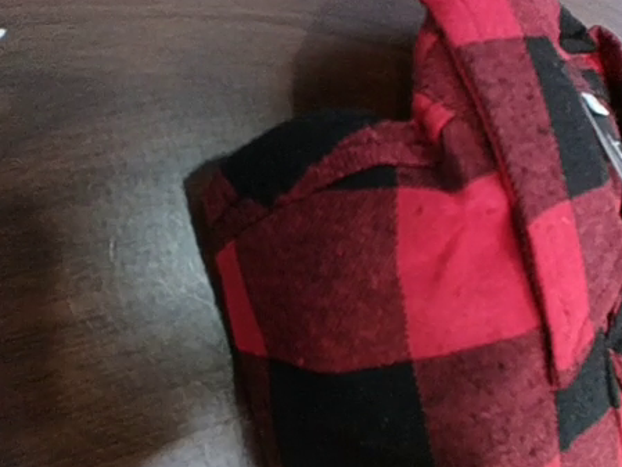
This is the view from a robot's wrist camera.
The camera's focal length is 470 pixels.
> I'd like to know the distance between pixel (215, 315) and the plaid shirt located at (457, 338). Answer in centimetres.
6.2
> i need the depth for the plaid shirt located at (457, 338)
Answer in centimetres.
9.6
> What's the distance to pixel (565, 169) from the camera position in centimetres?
10.4
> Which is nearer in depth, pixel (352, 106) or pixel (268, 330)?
pixel (268, 330)
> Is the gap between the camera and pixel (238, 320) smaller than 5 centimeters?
no
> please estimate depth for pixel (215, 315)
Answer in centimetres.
11.9
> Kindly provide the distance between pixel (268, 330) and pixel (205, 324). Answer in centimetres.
2.1
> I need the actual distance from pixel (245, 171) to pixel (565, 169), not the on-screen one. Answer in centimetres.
7.8
